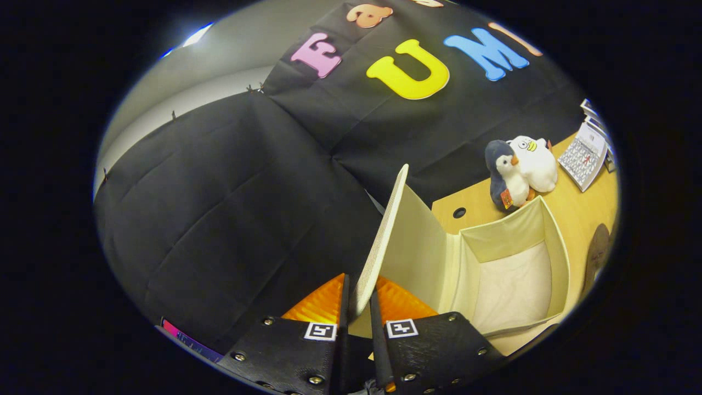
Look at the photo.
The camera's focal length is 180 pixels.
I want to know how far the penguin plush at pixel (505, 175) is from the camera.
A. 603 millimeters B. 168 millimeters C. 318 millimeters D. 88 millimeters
C
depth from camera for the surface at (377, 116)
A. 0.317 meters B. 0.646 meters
B
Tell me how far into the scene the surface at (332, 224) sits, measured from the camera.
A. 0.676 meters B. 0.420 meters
A
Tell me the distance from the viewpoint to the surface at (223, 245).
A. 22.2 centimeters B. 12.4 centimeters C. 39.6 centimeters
C
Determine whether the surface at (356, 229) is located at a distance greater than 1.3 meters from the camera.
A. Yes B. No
B
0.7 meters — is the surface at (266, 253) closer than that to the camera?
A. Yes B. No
A
